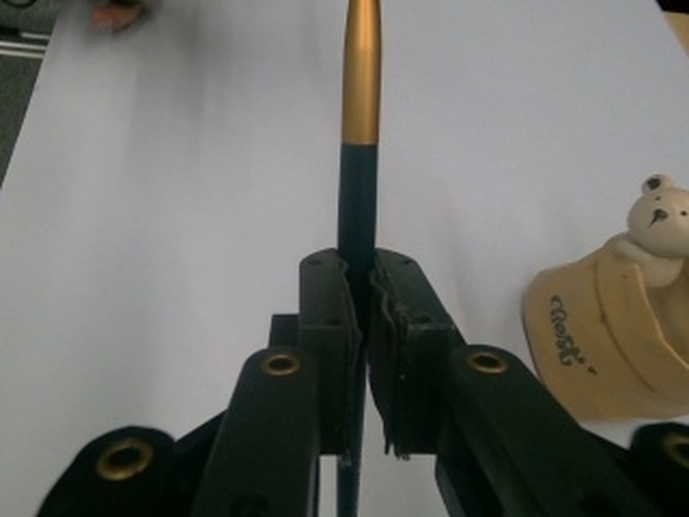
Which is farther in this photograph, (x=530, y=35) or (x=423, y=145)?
(x=530, y=35)

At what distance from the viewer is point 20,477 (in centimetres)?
17.5

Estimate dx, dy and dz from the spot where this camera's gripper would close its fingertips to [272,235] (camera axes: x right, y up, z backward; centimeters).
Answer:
(-4.0, 1.9, -13.8)

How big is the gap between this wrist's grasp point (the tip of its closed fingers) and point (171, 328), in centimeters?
13.4

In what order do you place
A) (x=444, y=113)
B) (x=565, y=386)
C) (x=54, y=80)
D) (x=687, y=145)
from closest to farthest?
(x=565, y=386) → (x=54, y=80) → (x=444, y=113) → (x=687, y=145)

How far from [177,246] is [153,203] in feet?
0.097

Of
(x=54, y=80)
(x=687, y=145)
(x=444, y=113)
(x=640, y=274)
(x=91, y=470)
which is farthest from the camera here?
(x=687, y=145)

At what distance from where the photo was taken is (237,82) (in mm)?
298

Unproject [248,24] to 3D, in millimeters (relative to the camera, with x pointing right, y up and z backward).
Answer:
(-68, 166, -327)

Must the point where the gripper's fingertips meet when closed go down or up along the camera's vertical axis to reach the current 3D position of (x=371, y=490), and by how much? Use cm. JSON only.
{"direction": "down", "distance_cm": 9.3}

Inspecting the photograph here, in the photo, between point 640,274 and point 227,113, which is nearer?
point 640,274

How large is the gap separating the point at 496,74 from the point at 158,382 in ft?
1.042

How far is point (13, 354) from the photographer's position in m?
0.194

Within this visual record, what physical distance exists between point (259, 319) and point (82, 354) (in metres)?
0.080

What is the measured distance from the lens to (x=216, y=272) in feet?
0.766

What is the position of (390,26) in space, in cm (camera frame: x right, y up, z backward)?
(3.5, 17.7, -36.0)

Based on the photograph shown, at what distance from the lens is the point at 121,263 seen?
22.4 cm

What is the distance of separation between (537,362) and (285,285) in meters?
0.133

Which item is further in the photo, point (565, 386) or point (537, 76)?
point (537, 76)

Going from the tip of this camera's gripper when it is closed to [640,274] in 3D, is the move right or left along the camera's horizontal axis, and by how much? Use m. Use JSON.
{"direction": "right", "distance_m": 0.114}

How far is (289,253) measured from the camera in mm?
248

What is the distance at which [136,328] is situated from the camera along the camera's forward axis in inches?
8.31

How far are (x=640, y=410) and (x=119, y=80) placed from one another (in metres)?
0.323

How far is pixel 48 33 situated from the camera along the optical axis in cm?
110.9

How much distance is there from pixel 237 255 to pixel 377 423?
108 millimetres

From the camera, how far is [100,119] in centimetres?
26.1

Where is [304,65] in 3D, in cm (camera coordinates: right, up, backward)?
(-2.8, 13.2, -31.9)
